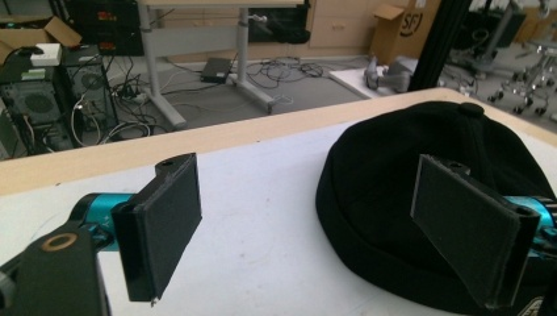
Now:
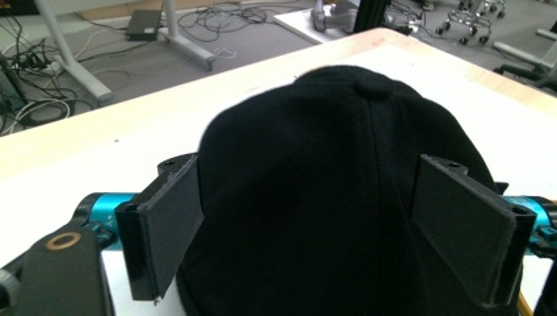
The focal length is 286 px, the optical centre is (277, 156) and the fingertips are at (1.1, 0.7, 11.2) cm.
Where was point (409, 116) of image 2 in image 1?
[491, 131]
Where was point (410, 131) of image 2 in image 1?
[491, 141]
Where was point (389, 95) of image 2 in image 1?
[481, 115]
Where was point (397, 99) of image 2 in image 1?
[485, 119]
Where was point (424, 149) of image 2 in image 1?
[500, 155]
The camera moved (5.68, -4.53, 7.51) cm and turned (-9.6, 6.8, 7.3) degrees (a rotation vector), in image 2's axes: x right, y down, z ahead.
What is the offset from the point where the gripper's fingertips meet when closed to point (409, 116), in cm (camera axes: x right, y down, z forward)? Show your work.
Same point in image 1: (491, 131)
Lens distortion: small
With the camera's turn undone = (491, 131) rotated by (9.6, -6.8, -7.3) degrees = (441, 61)
Disparity in y = 61 - 116 = -55 px
Pixels from centre = 61 - 156 = -95 px
Depth = (focal length · move down - pixels from centre · move ahead) / disparity = (286 · (-4.53) - (-95) · 7.51) / (-55) = (-1295.58 - (-713.45)) / (-55) = -582.13 / (-55) = 10.6 cm
Right of the camera = (x - centre x) · depth / focal length = (409 - 277) · 10.6 / 286 = 4.9 cm
Down from the camera = (y - centre y) · depth / focal length = (116 - 156) · 10.6 / 286 = -1.5 cm
From the fingertips = (right, down, depth) - fingertips = (4.9, -1.5, 10.6) - (1.1, 0.7, 11.2) = (3.8, -2.2, -0.6) cm
Between the fingers? no
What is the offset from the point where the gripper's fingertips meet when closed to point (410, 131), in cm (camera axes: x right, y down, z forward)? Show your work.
Same point in image 1: (491, 141)
Lens distortion: small
With the camera's turn undone = (491, 141) rotated by (9.6, -6.8, -7.3) degrees = (441, 71)
Disparity in y = 71 - 131 = -60 px
Pixels from centre = 71 - 156 = -85 px
Depth = (focal length · move down - pixels from centre · move ahead) / disparity = (286 · (-4.53) - (-85) · 7.51) / (-60) = (-1295.58 - (-638.35)) / (-60) = -657.23 / (-60) = 11.0 cm
Right of the camera = (x - centre x) · depth / focal length = (410 - 277) · 11.0 / 286 = 5.1 cm
Down from the camera = (y - centre y) · depth / focal length = (131 - 156) · 11.0 / 286 = -1.0 cm
From the fingertips = (right, down, depth) - fingertips = (5.1, -1.0, 11.0) - (1.1, 0.7, 11.2) = (4.0, -1.7, -0.2) cm
Between the fingers? maybe
